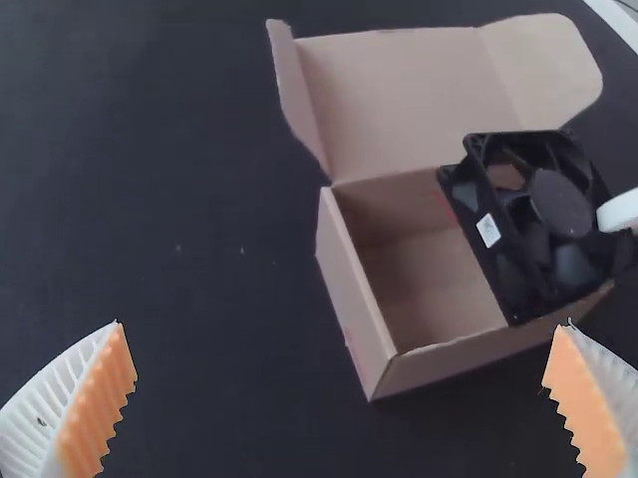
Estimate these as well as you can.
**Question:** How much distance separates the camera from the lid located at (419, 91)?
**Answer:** 0.396 m, roughly.

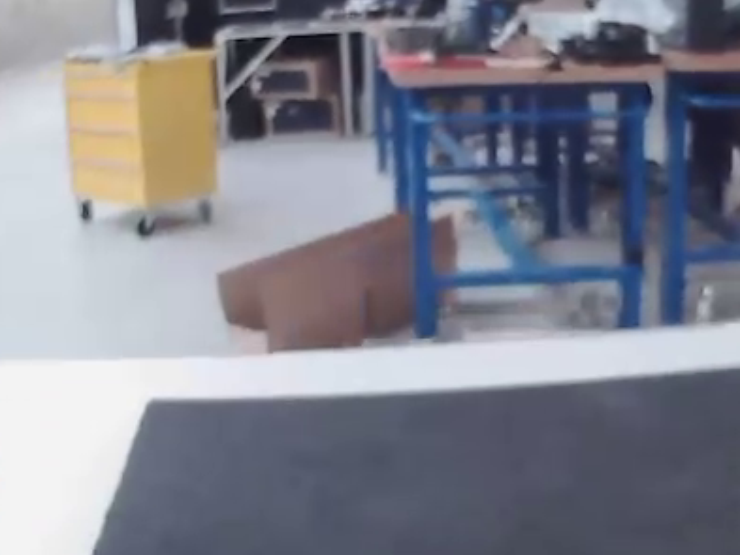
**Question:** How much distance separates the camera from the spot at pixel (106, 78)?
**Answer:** 4.554 m, roughly.

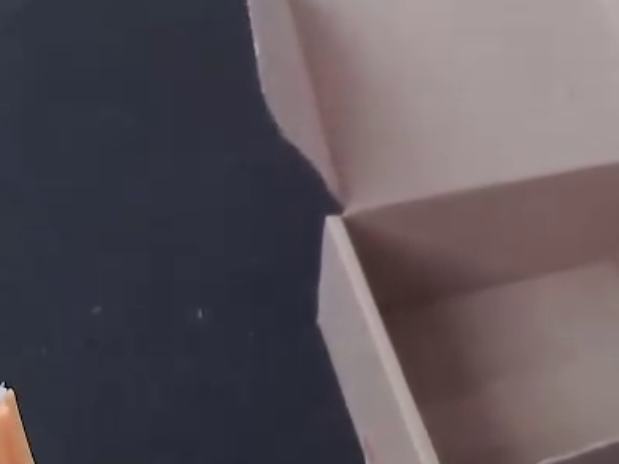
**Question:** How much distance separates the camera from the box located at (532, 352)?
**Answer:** 0.426 m, roughly.

